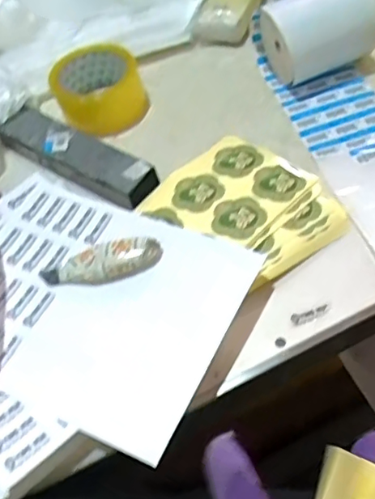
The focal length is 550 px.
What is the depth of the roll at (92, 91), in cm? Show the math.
Endpoints: (86, 45), (116, 135)
Real size: about 11.1 cm
Size in the image = sqrt((116 - 86)^2 + (135 - 45)^2) = 95 px
Distance from the camera = focal length * real size / size in the image = 550 * 11.1 / 95 = 64.3 cm
